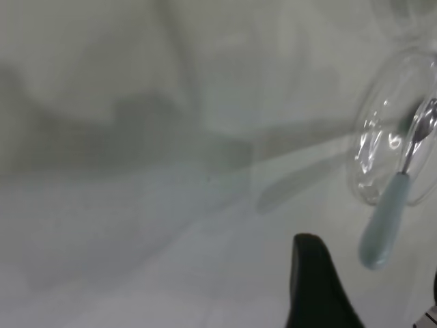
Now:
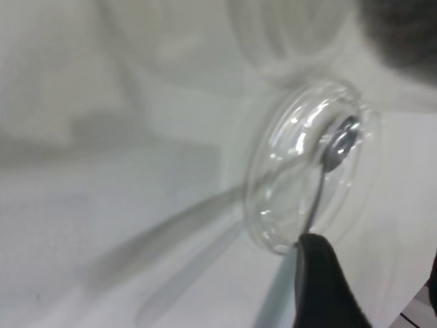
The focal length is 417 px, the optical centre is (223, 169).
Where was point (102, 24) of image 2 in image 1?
out of view
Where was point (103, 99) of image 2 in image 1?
[266, 25]
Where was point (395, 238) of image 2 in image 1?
out of view
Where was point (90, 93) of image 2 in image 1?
[259, 17]
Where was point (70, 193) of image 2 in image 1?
[231, 102]
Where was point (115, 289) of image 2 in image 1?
[243, 197]
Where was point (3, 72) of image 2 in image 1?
out of view
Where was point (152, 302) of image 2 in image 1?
[265, 218]
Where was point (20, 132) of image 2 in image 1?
[213, 40]
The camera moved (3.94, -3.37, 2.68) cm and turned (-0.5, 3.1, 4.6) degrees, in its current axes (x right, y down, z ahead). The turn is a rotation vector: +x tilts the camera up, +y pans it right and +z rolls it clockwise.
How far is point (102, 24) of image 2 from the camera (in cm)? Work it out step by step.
Same point in image 1: out of view, so can't triangulate
Estimated depth ≈ 12.0 cm
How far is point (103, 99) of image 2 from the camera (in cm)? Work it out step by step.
Same point in image 1: (266, 25)
Lens distortion: small
Corrected for the turn = (266, 25) rotated by (0.5, -3.1, -4.6) degrees = (232, 19)
Parallax in x = 232 - 103 = 129 px
Pixels from centre = 232 - 223 = 9 px
Depth = (focal length · move right - pixels from centre · move ahead) / parallax = (417 · 3.94 - 9 · 2.68) / 129 = (1642.98 - 24.12) / 129 = 1618.86 / 129 = 12.5 cm
